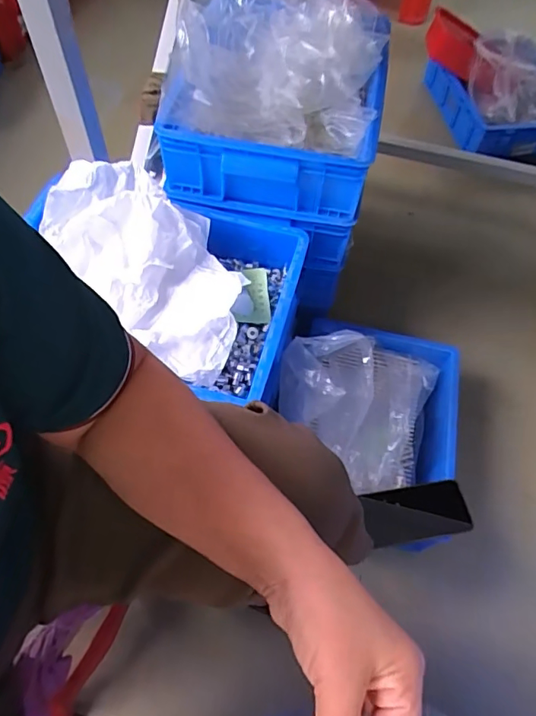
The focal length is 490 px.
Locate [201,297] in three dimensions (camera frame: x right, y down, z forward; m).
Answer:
(-0.085, -0.077, 0.631)

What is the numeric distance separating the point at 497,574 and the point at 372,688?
64.9cm

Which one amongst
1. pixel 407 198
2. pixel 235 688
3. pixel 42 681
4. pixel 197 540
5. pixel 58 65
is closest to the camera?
pixel 197 540

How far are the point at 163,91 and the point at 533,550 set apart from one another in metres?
0.90

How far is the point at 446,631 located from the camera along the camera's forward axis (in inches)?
29.52

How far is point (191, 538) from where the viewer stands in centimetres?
33.1

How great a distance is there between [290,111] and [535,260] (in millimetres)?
786

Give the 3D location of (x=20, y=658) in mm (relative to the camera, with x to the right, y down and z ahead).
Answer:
(-247, 300, 485)

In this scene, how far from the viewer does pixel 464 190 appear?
3.752 ft

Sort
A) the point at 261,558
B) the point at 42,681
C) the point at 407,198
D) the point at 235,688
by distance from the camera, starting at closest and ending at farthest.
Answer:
1. the point at 261,558
2. the point at 42,681
3. the point at 235,688
4. the point at 407,198

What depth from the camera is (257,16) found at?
2.606 ft

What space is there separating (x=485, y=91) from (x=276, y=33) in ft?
2.66

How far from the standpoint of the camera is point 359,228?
1.24 metres

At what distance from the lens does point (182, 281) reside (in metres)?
0.65

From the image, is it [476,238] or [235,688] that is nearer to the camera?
[235,688]

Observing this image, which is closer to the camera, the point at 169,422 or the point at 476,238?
the point at 169,422

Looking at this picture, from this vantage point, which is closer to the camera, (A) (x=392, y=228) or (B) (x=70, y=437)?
(B) (x=70, y=437)

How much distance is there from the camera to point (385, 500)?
71.5cm

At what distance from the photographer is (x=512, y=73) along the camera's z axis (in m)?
1.31

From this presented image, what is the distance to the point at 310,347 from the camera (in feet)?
2.21

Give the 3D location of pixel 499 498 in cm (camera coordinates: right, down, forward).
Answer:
(40.5, 24.6, 86.2)

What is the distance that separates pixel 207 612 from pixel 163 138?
0.68 m

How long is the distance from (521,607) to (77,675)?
0.67 metres
